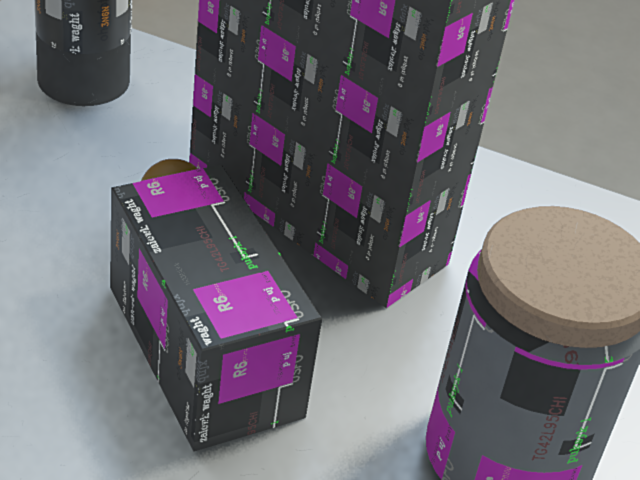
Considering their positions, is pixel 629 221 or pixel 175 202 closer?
pixel 175 202

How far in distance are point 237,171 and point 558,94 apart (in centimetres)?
191.3

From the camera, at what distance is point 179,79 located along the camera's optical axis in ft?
2.838

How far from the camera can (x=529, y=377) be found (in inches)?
21.95

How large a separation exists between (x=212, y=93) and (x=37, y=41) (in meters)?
0.141

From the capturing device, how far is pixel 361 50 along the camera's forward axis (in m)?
0.648

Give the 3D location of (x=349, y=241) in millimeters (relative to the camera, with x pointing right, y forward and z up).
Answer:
(16, 720, -1)

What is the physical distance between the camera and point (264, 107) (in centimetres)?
72.1

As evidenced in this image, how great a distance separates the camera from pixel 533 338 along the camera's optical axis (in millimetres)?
550

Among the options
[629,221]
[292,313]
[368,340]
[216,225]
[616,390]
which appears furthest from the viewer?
[629,221]

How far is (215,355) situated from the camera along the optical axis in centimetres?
59.3

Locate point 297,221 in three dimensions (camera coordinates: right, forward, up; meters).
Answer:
(-0.013, 0.745, 0.011)

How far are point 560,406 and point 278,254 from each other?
6.26 inches

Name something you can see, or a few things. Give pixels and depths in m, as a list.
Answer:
- box [212, 305]: 0.608 m

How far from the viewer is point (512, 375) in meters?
0.562

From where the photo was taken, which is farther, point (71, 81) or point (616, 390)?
point (71, 81)

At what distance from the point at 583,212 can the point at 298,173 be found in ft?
0.620

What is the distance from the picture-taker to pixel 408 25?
2.029 ft
